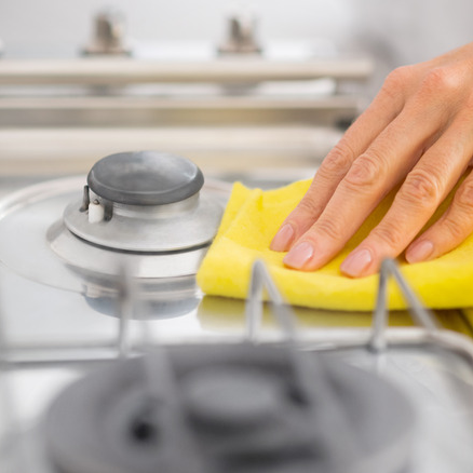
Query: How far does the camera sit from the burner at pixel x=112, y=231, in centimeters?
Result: Approximately 60.0 centimeters.
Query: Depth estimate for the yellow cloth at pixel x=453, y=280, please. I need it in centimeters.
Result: 54.9 centimeters or so.
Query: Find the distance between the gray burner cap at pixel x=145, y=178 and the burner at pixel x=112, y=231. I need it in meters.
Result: That's roughly 0.031 meters.
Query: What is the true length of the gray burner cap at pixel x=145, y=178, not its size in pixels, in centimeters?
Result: Best guess, 5.7 centimeters.
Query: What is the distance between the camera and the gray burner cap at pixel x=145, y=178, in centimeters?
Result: The depth is 60.7 centimeters.
